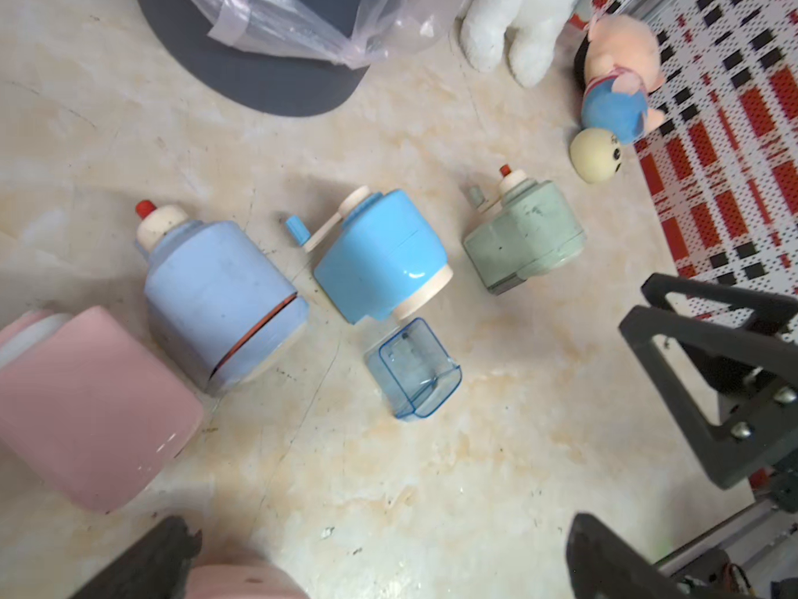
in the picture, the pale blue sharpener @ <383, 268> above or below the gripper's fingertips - above
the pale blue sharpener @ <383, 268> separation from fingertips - 16.4 centimetres
